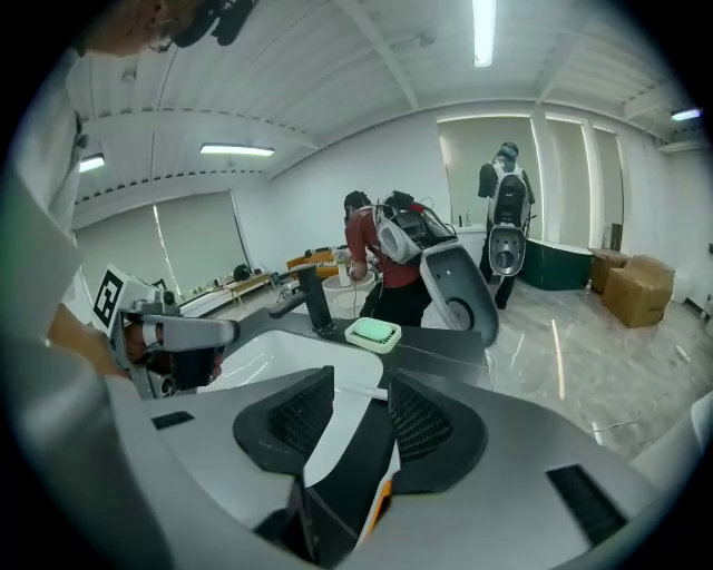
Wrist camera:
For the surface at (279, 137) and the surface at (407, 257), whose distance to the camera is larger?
surface at (279, 137)
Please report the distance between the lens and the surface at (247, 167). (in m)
3.0
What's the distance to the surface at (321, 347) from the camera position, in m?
0.4
